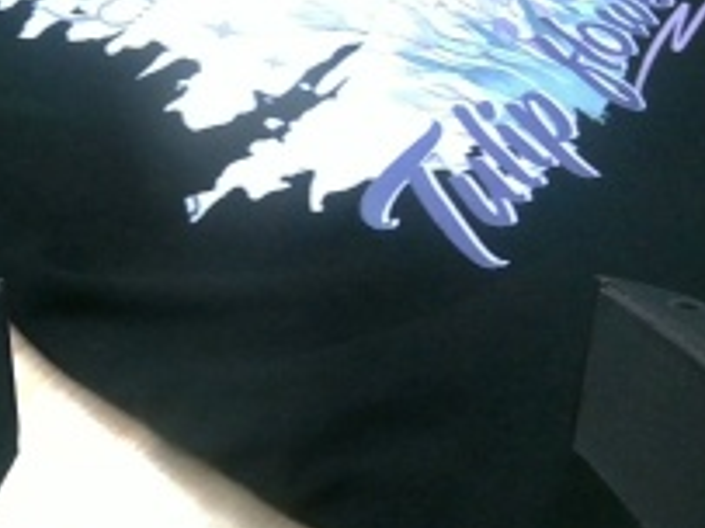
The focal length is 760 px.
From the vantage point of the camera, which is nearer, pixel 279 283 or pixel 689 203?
pixel 279 283

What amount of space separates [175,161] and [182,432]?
76 mm

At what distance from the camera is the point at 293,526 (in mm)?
133

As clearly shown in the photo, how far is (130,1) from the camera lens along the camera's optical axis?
226 millimetres

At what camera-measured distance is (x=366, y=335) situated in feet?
0.517

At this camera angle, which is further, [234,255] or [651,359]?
[234,255]

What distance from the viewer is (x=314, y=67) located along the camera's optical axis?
0.222 metres

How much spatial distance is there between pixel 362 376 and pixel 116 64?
0.387ft

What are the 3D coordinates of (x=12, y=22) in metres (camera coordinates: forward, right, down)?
(0.207, -0.099, -0.071)

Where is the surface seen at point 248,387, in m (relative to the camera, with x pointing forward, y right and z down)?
(0.140, -0.020, 0.023)

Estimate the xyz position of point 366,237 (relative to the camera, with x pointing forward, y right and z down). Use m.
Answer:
(0.182, 0.002, -0.006)

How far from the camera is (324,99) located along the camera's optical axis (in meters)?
0.213

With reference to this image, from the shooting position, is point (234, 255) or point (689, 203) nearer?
point (234, 255)

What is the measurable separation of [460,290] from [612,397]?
82mm

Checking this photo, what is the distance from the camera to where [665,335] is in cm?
8.8

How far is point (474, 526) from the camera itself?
134 mm

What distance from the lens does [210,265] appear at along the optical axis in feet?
0.536

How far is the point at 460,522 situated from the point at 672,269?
0.095 metres

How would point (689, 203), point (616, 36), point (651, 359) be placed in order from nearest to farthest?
point (651, 359) → point (689, 203) → point (616, 36)

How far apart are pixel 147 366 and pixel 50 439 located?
0.88 inches

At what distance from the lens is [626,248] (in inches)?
7.80

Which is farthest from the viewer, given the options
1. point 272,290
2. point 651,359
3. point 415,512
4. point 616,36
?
point 616,36
